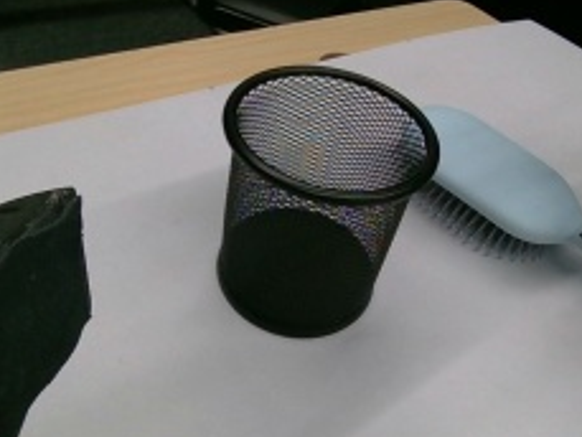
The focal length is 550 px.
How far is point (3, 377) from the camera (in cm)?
7.1
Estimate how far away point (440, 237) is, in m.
0.335
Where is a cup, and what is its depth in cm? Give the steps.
Pixel: (331, 138)
Edge pixels: (321, 333), (334, 69)
Size in the image = sqrt((334 - 321)**2 + (333 - 69)**2) = 264 px
True size ~ 12.5 cm
Distance from the camera = focal length * true size / size in the image = 550 * 12.5 / 264 = 26.0 cm
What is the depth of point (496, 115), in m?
0.448
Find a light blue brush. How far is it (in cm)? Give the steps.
Pixel: (496, 194)
Edge pixels: (461, 236), (520, 147)
Size in the image = sqrt((520 - 461)**2 + (236 - 147)**2) = 107 px
True size ~ 6.5 cm
Distance from the camera = focal length * true size / size in the image = 550 * 6.5 / 107 = 33.4 cm
